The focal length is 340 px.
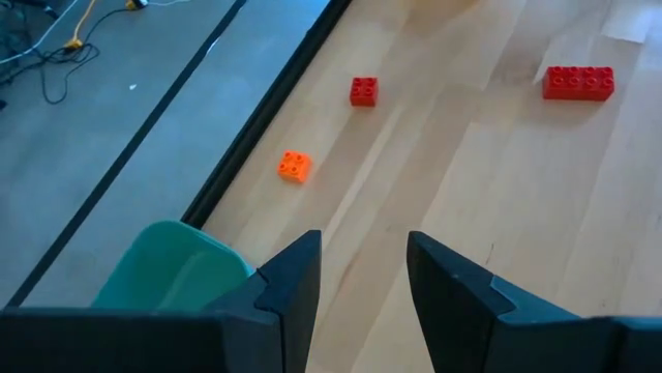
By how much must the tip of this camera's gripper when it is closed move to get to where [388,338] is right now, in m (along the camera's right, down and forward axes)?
(0.044, 0.129, 0.224)

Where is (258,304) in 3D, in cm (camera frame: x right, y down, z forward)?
(-1.4, 2.1, 6.1)

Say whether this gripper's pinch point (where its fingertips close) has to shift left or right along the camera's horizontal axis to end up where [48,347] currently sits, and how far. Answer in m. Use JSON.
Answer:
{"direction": "left", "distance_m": 0.041}

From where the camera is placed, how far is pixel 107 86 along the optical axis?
2.01 m

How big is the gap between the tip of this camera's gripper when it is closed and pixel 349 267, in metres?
0.27

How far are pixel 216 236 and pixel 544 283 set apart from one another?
0.37 metres

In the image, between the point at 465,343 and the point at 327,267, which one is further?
the point at 327,267

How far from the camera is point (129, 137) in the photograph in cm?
177.4

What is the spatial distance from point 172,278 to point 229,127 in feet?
4.38

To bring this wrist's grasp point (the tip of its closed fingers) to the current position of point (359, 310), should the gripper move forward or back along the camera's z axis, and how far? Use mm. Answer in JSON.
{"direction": "forward", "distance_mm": 240}

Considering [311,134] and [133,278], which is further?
[311,134]

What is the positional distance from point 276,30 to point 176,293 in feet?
5.82

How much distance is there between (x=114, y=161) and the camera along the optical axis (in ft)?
5.67

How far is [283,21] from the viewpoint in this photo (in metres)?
1.87

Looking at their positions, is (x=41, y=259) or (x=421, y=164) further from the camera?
(x=41, y=259)

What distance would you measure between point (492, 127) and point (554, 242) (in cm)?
14.5

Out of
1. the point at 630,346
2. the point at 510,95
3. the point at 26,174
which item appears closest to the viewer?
the point at 630,346

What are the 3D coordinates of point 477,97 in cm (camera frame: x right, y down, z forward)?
(17.9, -11.5, 41.7)

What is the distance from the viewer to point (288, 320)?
2.48 inches

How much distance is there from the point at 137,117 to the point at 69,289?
3.005ft

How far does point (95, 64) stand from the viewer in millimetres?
2138

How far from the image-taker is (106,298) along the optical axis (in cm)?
33.8

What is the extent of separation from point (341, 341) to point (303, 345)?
0.940 ft

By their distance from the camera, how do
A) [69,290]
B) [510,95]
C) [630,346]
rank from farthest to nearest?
[69,290] > [510,95] > [630,346]

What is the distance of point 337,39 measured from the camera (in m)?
0.50

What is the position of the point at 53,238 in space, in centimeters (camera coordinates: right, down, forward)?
(-135.9, 23.7, 160.4)

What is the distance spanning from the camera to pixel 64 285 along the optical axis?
58.11 inches
